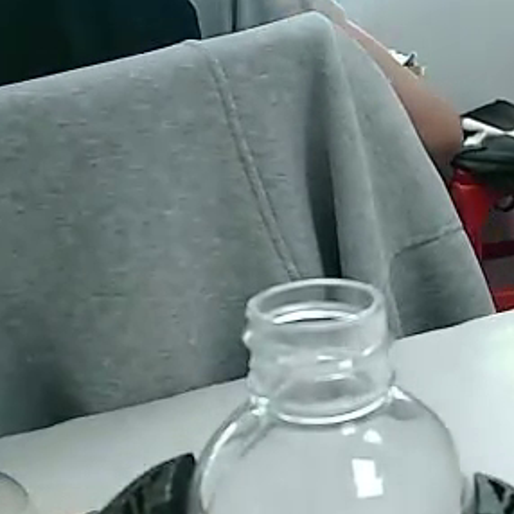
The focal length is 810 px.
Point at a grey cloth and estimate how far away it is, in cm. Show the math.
Position in the image: (83, 221)
Opposite edges: (52, 78), (132, 403)
Span in the image = √((132 - 52)² + (403 - 78)²) = 335 px
Real span ≈ 19.4 cm
Distance from the camera = focal length · real span / span in the image = 810 · 19.4 / 335 = 46.9 cm
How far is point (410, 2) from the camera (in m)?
2.152
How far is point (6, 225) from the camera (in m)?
0.449
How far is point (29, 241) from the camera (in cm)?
45.6
